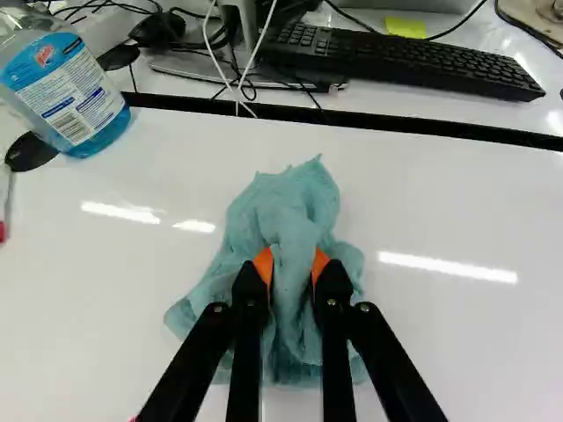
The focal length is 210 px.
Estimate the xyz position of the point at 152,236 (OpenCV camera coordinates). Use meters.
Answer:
(-0.140, 0.018, 0.214)

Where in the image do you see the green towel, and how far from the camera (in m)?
(286, 201), 0.186 m

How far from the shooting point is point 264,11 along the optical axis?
0.371 metres

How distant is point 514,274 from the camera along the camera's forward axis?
201 millimetres

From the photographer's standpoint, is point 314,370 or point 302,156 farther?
point 302,156

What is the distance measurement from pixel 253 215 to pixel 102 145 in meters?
0.239

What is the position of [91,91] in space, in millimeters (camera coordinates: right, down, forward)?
(-226, -145, 232)

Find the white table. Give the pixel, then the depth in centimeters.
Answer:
(474, 352), 17.1 centimeters

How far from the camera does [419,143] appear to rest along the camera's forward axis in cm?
27.9

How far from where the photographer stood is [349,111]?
0.991 ft

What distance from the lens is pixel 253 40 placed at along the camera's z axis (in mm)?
296

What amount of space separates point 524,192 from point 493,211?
0.190 ft

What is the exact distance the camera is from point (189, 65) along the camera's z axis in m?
0.340

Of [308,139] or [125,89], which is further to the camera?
[125,89]

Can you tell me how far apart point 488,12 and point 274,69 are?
572mm

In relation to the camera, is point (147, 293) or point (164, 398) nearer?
point (164, 398)

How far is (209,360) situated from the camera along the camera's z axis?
0.102 meters

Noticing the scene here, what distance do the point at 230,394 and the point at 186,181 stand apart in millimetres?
223

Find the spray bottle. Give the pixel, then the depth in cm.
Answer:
(67, 92), 20.7 cm

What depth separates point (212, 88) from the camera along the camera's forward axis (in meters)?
0.323
